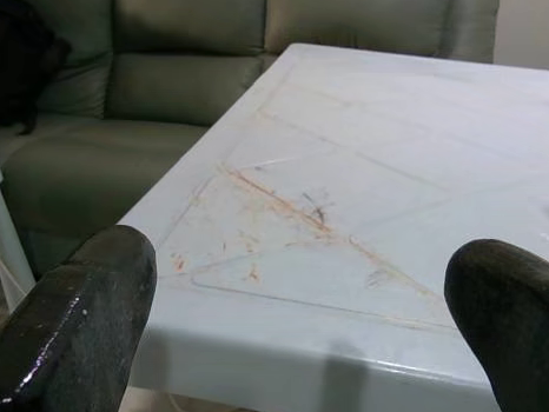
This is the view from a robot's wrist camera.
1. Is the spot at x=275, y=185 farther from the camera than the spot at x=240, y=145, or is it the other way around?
The spot at x=240, y=145.
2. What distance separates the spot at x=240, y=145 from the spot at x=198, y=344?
Approximately 23.2 cm.
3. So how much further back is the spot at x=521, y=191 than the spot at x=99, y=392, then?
Approximately 28.7 cm.
